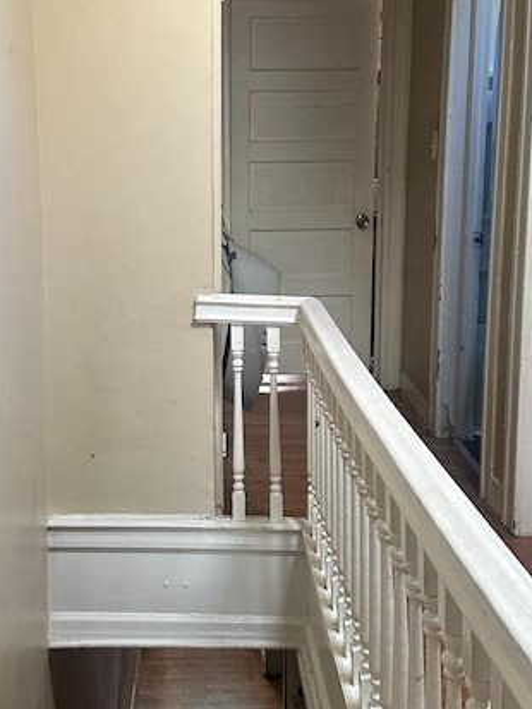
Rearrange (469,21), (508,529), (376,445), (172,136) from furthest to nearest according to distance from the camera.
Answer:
1. (469,21)
2. (508,529)
3. (172,136)
4. (376,445)

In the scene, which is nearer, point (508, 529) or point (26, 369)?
point (26, 369)

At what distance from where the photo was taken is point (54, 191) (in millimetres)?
2665

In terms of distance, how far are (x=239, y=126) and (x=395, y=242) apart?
1006 millimetres

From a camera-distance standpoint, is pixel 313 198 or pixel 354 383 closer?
pixel 354 383

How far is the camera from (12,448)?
227cm

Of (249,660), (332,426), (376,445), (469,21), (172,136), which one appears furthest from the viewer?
(249,660)

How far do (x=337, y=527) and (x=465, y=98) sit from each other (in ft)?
8.31

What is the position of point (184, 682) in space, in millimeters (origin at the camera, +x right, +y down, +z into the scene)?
(-497, 1978, 6015)

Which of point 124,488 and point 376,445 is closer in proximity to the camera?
point 376,445

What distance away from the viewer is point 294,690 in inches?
196

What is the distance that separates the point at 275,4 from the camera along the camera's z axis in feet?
16.3

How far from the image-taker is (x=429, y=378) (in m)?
4.63

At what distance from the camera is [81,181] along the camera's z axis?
8.77 feet

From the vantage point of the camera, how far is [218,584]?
296 centimetres

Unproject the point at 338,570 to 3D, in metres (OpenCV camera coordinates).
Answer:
(0.16, 0.49, 2.30)

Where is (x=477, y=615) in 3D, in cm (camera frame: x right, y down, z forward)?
(23, 29, 112)

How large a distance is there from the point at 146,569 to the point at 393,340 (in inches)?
105

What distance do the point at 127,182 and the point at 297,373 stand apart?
2694 millimetres

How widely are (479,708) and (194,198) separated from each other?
1820mm

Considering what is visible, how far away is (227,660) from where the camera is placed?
6.06 metres

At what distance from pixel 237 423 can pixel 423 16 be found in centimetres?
273

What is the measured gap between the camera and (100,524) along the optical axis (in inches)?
112
